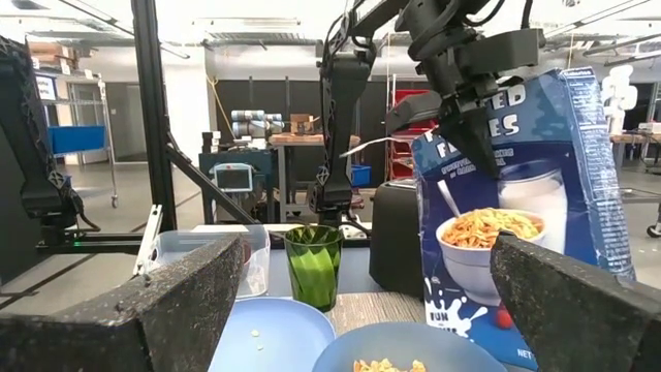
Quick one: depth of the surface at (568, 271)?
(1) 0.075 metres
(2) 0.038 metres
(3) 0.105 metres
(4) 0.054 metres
1
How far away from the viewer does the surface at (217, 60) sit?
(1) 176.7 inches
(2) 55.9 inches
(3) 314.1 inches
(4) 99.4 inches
1
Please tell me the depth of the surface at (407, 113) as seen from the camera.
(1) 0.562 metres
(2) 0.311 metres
2
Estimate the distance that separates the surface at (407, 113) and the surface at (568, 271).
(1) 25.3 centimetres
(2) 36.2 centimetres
1
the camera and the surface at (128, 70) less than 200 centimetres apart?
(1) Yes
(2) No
2
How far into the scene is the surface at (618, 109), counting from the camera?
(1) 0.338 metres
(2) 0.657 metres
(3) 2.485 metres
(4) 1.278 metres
3
